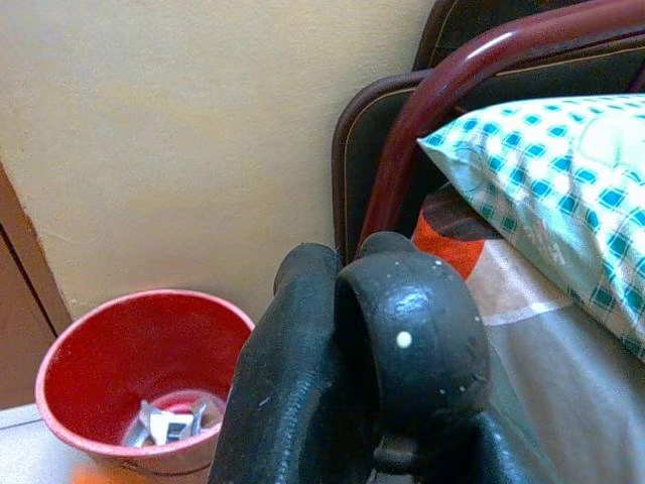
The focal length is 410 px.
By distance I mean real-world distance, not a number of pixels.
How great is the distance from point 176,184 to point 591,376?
0.504 m

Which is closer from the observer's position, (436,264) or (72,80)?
(436,264)

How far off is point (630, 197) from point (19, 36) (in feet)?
1.872

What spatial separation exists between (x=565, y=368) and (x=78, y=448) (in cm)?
53.3

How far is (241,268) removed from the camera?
2.216ft

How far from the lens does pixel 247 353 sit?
6.5 cm

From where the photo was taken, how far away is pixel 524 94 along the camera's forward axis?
474mm

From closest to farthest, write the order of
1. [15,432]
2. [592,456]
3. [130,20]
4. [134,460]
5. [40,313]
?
1. [592,456]
2. [130,20]
3. [134,460]
4. [40,313]
5. [15,432]

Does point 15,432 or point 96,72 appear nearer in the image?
point 96,72

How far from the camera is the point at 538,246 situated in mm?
362

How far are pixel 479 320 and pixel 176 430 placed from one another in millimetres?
766

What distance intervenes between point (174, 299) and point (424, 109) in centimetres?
47.0

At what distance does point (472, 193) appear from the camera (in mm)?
428

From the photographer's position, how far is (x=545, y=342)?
1.157 feet

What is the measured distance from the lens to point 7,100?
1.431 feet

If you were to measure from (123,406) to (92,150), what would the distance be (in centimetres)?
44.7

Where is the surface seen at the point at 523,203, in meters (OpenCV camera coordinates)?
(0.178, -0.029, 0.366)

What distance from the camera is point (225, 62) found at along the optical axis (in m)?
0.470

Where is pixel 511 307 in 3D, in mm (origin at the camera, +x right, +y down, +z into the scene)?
(173, 67, 380)

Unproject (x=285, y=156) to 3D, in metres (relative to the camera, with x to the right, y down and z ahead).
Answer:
(-0.056, -0.110, 0.567)

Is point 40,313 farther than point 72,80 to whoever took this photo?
Yes

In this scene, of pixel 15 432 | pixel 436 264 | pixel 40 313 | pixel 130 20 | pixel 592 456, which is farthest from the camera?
pixel 15 432

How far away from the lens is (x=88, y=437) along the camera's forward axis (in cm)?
58.4
